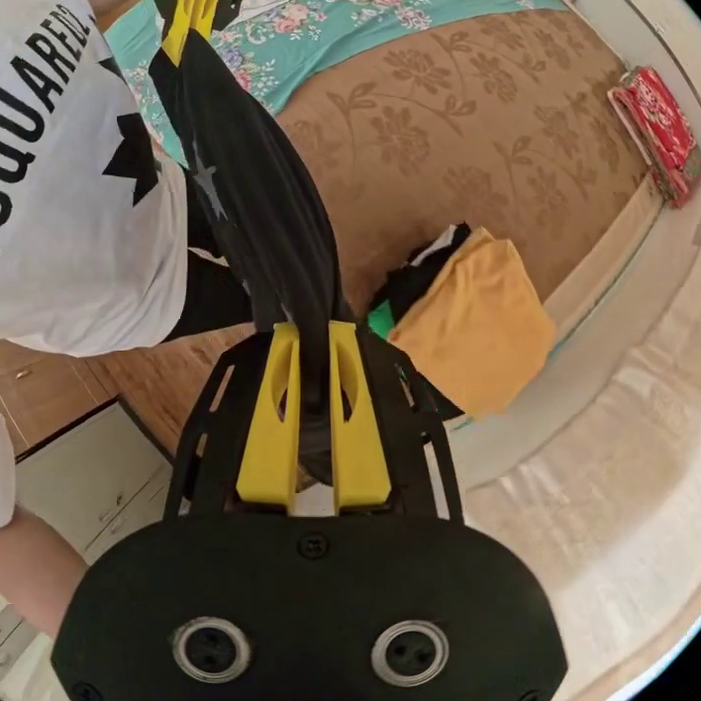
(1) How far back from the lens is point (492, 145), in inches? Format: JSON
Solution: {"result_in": 22.8}
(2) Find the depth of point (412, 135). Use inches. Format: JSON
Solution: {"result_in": 22.8}
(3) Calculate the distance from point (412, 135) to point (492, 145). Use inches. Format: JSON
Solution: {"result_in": 9.1}
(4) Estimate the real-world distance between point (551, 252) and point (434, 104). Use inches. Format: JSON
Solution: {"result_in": 20.4}
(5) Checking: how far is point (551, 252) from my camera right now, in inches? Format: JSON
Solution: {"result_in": 25.7}
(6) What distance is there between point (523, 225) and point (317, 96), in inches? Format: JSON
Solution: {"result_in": 25.6}
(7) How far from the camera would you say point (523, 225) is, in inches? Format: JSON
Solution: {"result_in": 25.0}
